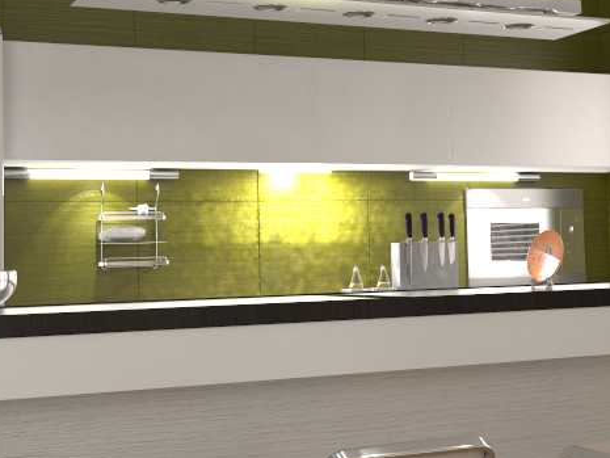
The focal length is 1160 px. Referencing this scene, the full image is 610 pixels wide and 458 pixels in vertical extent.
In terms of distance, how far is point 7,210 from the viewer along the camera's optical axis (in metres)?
4.55

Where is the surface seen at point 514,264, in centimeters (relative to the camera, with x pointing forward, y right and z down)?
(544, 99, 17)

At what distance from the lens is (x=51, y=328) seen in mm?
2791

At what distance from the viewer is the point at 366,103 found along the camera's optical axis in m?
4.80

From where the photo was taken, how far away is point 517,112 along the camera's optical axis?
509 cm

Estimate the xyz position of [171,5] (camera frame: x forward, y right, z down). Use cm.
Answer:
(336, -39, -65)

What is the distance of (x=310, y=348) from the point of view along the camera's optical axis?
3.05 metres

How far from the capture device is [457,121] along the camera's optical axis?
4.97 meters

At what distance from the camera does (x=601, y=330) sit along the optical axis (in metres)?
3.42

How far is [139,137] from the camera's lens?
4.42 metres

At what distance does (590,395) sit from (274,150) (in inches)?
64.9

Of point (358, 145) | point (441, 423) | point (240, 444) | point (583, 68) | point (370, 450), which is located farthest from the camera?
point (583, 68)

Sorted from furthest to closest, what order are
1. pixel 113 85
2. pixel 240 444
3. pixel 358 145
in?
1. pixel 358 145
2. pixel 113 85
3. pixel 240 444

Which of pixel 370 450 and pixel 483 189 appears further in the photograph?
pixel 483 189

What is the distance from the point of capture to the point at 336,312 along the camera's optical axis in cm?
308

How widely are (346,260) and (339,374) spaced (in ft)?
6.70

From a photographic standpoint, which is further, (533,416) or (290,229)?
(290,229)

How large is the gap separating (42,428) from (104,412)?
16 centimetres

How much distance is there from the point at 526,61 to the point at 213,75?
68.5 inches

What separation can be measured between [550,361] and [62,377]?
155cm

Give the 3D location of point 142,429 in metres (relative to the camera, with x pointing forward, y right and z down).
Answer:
(3.08, -0.42, 0.52)

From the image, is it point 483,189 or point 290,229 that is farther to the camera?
point 483,189

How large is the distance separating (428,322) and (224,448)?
2.12 ft
